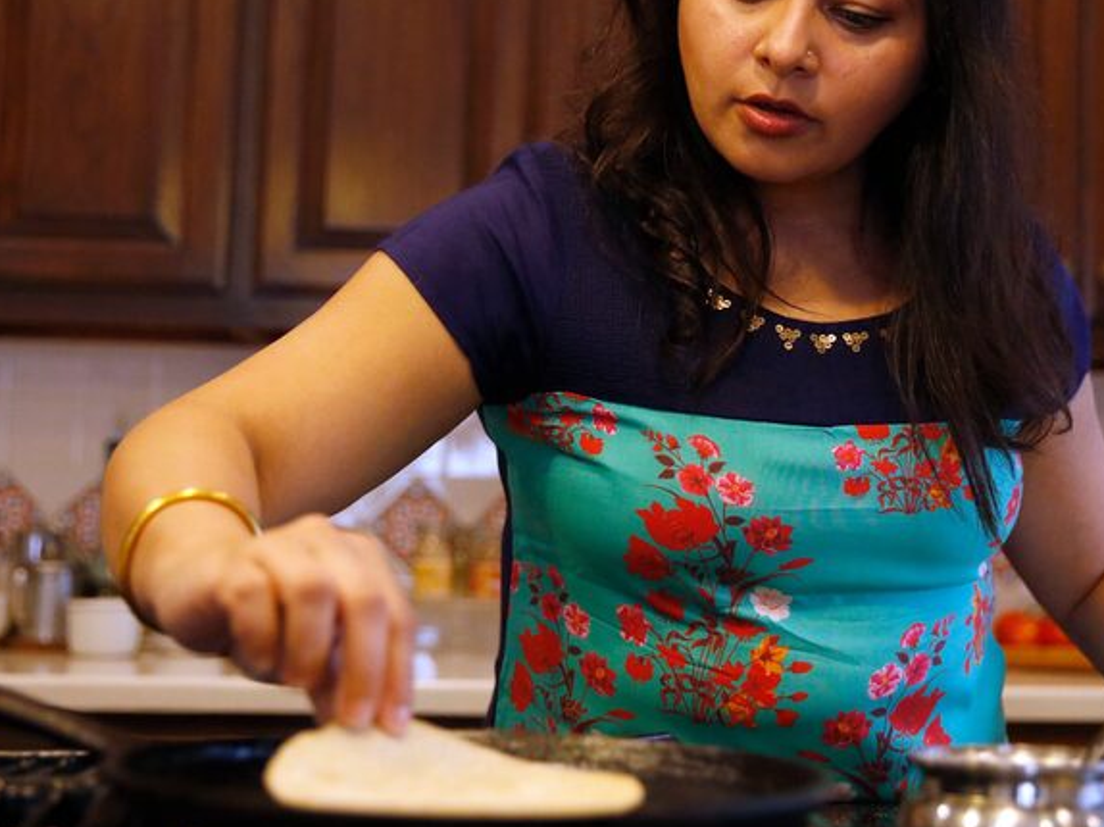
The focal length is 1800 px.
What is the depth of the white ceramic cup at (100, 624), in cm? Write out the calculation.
Edge pixels: (66, 630), (143, 630)
True span: about 11.3 cm
Span in the image = 143 - 66 = 77 px
Distance = focal length * true span / span in the image = 1800 * 11.3 / 77 = 264.2 cm
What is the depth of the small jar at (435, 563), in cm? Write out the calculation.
Edge pixels: (431, 527), (431, 599)
True span: about 11.5 cm
Span in the image = 599 - 527 = 72 px
Distance = focal length * true span / span in the image = 1800 * 11.5 / 72 = 287.5 cm
